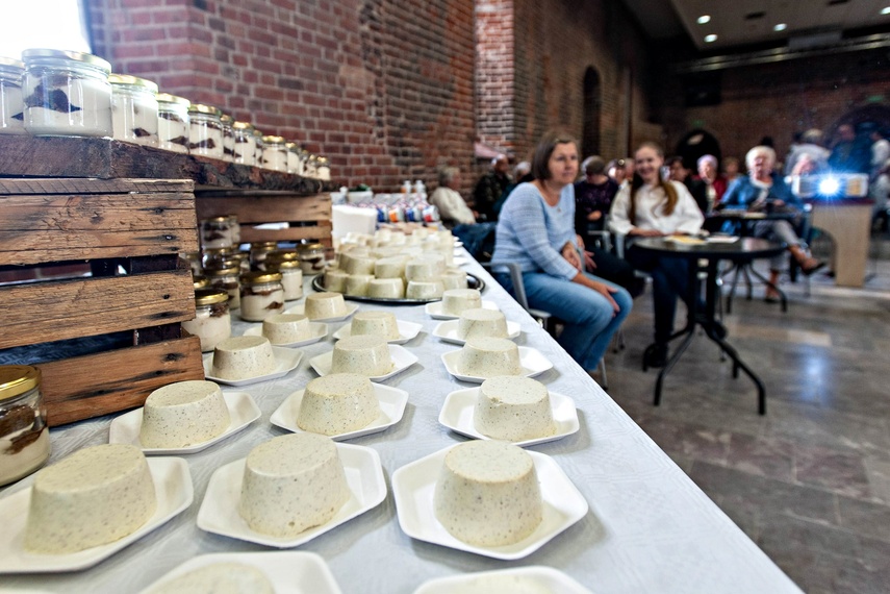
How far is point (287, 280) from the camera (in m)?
1.826
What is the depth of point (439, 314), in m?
1.561
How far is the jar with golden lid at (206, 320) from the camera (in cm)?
125.4
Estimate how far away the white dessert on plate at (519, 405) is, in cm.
79.8
